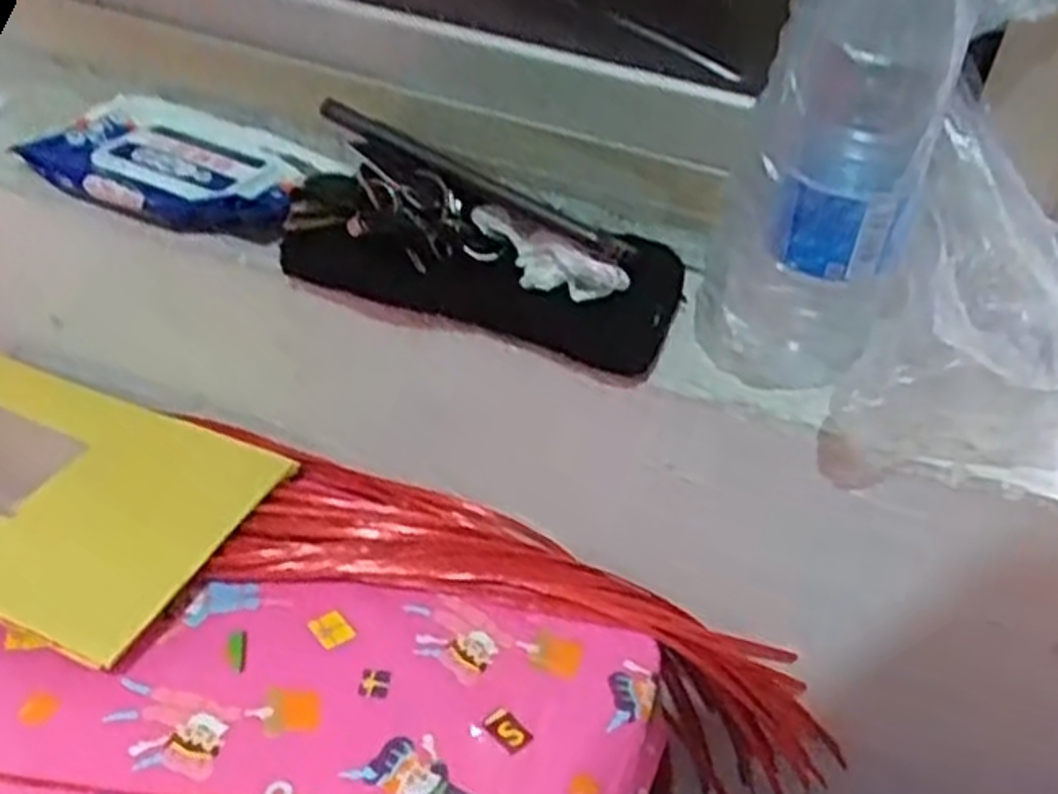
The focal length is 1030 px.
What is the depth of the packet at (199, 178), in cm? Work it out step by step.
Edge pixels: (12, 150), (282, 228)
True size ≈ 16.3 cm
Size in pixels = √((282 - 12)² + (228 - 150)²) = 281 px
Distance = focal length · true size / size in pixels = 1030 · 16.3 / 281 = 59.7 cm
